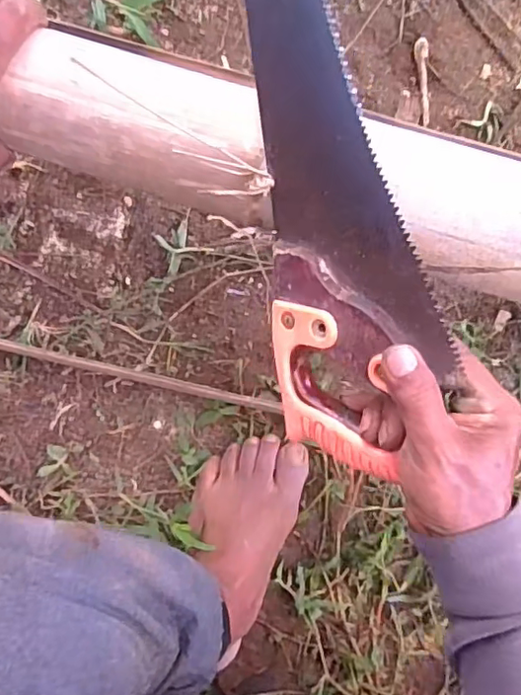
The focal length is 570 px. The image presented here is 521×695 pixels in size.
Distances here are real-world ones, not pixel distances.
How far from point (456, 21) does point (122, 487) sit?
57.8cm

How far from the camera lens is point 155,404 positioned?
1.890 feet

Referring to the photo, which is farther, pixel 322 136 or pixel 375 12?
pixel 375 12

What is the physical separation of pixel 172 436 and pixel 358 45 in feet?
1.427

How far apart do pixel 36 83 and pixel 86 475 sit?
0.353m

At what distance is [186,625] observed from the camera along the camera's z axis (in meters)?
0.420

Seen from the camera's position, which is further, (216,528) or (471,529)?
(216,528)

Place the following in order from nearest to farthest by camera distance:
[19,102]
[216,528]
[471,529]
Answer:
1. [471,529]
2. [19,102]
3. [216,528]

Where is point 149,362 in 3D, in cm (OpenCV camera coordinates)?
(-10.9, 1.5, 57.4)

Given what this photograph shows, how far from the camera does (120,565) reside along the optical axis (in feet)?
1.193

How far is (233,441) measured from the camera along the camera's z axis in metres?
0.565

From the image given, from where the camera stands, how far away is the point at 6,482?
1.884ft

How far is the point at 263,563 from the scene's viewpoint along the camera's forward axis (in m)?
0.518

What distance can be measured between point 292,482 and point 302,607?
125mm

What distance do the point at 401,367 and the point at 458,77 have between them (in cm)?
40.8

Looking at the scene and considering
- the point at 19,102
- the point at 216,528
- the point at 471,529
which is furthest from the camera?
the point at 216,528

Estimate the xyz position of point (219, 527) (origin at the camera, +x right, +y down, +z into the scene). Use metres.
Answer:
(-0.036, 0.162, 0.525)

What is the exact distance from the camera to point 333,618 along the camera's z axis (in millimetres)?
562

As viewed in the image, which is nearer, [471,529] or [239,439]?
[471,529]

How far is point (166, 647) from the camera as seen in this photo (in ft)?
1.274

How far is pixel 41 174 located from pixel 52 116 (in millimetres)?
203

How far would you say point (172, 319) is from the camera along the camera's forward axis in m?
0.573

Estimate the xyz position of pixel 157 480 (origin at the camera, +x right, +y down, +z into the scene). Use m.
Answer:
(-0.101, 0.130, 0.575)
